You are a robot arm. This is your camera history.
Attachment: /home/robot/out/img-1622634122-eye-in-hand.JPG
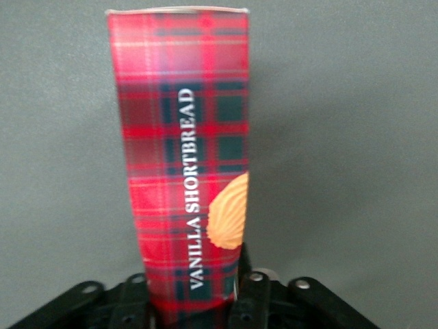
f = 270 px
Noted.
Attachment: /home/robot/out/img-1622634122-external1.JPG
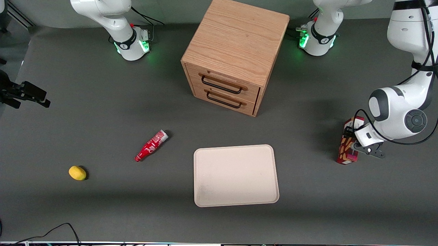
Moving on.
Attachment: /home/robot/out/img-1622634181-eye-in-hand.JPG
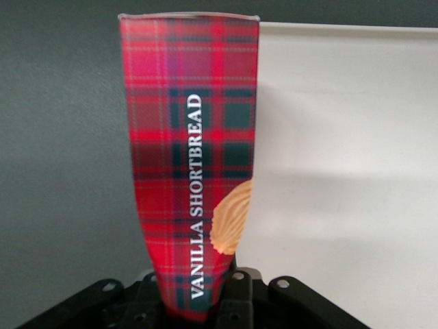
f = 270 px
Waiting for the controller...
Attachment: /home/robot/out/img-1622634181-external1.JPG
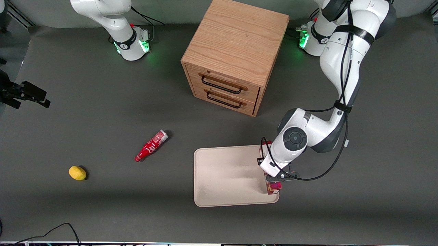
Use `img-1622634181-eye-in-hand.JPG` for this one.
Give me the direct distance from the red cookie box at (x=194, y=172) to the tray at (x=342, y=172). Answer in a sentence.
I get 17.4 centimetres.
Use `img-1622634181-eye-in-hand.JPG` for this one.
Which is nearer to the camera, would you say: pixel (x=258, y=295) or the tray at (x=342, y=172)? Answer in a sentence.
Pixel (x=258, y=295) is in front.
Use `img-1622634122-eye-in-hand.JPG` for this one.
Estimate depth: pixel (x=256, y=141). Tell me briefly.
Estimated at 18.9 centimetres.
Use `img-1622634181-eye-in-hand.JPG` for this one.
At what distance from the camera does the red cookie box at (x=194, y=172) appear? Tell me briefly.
Looks like 9.0 centimetres.
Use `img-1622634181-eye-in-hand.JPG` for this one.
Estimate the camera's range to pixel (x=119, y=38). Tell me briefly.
Approximately 20.7 centimetres.
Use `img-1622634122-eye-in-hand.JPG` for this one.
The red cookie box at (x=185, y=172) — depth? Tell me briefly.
About 8.2 centimetres from the camera.
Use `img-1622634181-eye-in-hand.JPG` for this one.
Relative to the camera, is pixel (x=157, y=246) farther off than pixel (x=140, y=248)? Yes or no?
no
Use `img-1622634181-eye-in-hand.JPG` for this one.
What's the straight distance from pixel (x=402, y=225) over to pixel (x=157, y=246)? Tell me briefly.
Somewhere around 22.7 centimetres.
